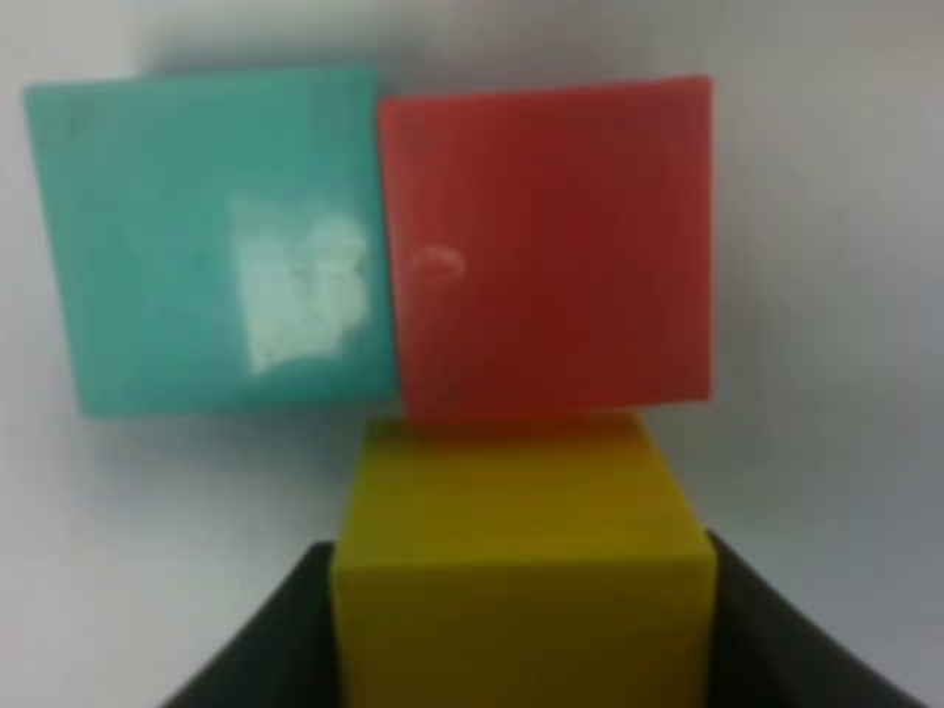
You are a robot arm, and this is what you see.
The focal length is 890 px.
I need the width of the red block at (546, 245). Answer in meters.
I'd say 0.038 m.
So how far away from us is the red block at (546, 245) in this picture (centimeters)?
Depth: 10.6 cm.
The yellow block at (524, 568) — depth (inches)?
Around 3.8 in.
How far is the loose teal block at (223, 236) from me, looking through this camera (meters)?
Maybe 0.109 m.
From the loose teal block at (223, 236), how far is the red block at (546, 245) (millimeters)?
They're about 40 mm apart.
